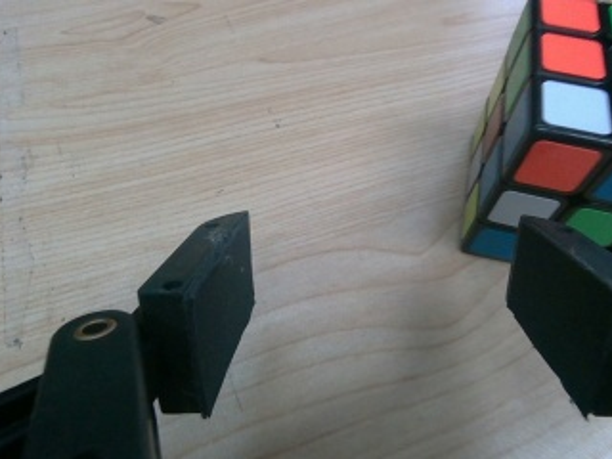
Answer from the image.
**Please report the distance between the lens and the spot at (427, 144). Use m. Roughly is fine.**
0.16 m

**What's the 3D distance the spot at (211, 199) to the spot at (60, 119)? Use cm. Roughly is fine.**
7 cm

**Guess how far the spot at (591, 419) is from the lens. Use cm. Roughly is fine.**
10 cm

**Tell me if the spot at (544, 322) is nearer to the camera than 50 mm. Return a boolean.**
False

